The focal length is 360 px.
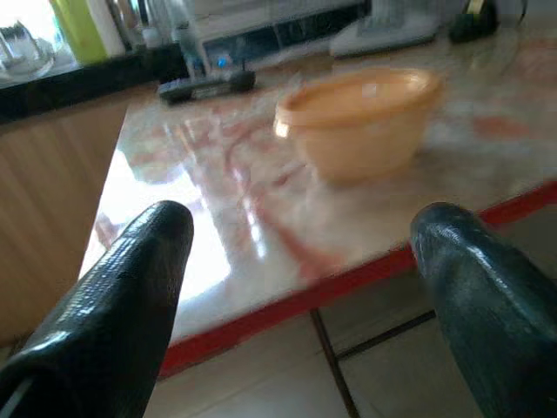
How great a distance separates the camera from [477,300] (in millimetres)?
71

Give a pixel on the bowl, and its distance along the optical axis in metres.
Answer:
(357,122), 0.237 metres

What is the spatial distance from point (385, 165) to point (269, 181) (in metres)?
0.101

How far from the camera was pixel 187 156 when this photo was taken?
42.5cm

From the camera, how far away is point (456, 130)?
33.5 cm

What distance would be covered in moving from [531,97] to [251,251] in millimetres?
348

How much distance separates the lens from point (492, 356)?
0.067 meters

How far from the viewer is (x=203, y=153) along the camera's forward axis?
0.423 metres

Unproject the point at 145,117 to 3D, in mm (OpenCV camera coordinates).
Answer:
(-262, -175, 686)

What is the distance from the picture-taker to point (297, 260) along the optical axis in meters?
0.212

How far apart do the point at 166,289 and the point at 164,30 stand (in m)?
1.241

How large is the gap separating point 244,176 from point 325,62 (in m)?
0.601

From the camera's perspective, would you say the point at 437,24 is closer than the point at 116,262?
No

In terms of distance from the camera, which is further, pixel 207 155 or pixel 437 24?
pixel 437 24

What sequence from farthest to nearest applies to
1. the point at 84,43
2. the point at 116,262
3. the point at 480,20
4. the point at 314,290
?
the point at 84,43, the point at 480,20, the point at 314,290, the point at 116,262

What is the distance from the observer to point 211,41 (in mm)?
1022

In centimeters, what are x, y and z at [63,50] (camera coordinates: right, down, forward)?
(-67.0, -48.2, 108.6)

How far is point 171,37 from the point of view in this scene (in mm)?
1123
